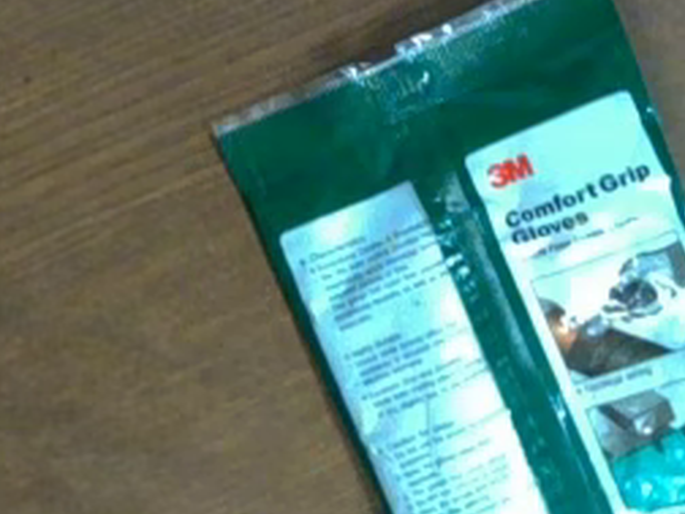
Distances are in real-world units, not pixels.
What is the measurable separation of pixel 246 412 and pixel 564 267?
0.398 feet

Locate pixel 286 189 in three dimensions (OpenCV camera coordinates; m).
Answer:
(-0.019, -0.024, 0.308)

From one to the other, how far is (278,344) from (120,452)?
2.61 inches

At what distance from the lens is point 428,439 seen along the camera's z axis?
1.012ft

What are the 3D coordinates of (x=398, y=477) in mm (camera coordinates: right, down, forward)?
(19, 75, 311)

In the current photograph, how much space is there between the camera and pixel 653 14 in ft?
1.05

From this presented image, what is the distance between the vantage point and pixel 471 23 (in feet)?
0.98

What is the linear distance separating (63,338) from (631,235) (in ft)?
0.65

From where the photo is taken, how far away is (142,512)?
31.7 centimetres

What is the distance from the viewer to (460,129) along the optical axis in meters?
0.30

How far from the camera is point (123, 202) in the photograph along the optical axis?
31.1 centimetres

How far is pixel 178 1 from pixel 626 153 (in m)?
0.17

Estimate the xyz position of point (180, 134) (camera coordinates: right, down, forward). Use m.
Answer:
(-0.057, -0.044, 0.311)

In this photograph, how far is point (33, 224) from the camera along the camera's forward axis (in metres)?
0.31

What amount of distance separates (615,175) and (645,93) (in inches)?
1.19

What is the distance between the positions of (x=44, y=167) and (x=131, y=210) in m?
0.03

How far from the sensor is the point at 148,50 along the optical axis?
0.31 m

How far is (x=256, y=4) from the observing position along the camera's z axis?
1.017 feet
